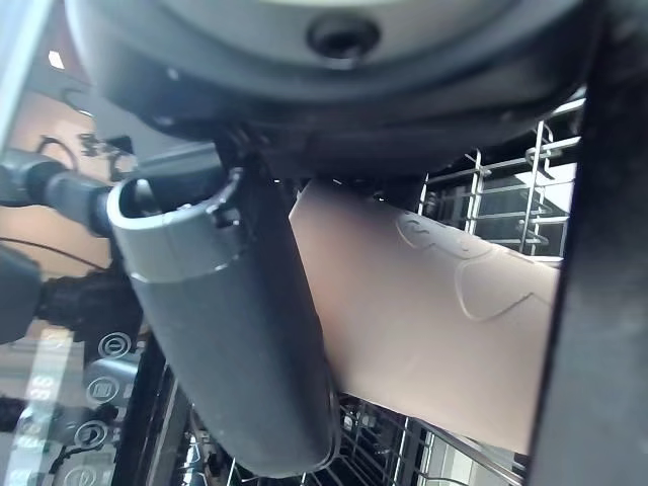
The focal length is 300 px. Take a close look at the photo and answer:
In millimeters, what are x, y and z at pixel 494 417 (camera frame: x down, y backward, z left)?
(47, -88, -50)

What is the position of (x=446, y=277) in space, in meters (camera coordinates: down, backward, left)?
(0.007, -0.089, -0.036)

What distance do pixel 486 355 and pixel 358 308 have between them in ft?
0.130

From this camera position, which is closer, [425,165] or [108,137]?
[108,137]

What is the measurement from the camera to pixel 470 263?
0.296 ft

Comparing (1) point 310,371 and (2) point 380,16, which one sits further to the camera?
(1) point 310,371

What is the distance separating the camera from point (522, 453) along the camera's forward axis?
90 millimetres

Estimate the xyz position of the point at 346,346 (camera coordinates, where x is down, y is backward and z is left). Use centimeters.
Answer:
(2.6, -8.4, -0.7)

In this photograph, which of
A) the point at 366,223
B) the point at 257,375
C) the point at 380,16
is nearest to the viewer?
the point at 380,16

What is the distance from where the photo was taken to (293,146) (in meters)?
0.066

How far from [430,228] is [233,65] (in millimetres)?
69

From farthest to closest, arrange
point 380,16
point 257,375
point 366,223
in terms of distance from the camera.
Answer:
1. point 366,223
2. point 257,375
3. point 380,16

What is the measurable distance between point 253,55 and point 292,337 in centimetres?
5.1

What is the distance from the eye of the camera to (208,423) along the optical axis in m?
0.067

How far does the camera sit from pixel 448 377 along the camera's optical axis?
86 millimetres

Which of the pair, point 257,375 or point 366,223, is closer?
point 257,375

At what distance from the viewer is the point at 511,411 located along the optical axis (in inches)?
3.47

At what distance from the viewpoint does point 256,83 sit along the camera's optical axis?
4.5 cm

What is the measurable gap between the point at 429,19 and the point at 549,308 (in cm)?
8.8

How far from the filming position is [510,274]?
0.092 meters

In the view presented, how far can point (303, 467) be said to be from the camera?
0.250 ft
